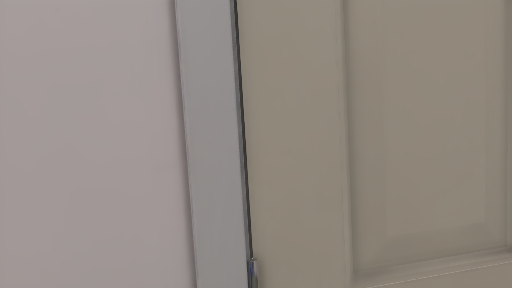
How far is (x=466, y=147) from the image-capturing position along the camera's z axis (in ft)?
1.768

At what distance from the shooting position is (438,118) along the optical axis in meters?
0.525

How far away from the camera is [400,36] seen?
503 mm

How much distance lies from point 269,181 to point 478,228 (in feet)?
0.902

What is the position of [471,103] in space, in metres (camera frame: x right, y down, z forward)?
(0.250, -0.047, 0.535)

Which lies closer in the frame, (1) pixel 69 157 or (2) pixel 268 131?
(1) pixel 69 157

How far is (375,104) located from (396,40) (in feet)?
0.240

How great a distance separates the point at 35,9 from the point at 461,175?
0.481 m

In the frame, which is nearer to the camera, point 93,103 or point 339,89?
point 93,103

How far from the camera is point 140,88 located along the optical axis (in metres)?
0.432

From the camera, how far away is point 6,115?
1.328 ft

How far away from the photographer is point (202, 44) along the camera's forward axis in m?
0.429

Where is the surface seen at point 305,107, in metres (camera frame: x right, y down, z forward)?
(0.051, -0.038, 0.478)

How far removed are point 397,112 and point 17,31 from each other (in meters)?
0.386

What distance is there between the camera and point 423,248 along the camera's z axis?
543mm

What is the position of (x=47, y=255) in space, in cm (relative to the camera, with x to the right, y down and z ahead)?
(-19.2, 10.3, 42.4)

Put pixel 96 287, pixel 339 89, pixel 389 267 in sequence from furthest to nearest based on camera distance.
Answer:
pixel 389 267, pixel 339 89, pixel 96 287

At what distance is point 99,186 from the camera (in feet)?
1.413

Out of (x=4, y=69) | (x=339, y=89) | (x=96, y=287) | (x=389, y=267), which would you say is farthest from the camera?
(x=389, y=267)

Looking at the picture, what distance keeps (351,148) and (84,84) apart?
283 mm

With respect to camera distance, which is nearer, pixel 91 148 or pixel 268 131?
pixel 91 148

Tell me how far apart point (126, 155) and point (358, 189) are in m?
0.253

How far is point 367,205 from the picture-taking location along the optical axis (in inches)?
20.39
